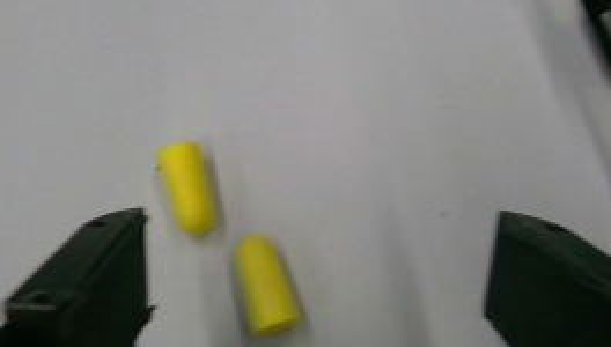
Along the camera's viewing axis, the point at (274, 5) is 6.4 inches out.
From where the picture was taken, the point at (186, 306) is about 5.1 inches away.
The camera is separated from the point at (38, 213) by 5.4 inches.
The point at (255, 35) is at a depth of 6.2 inches.
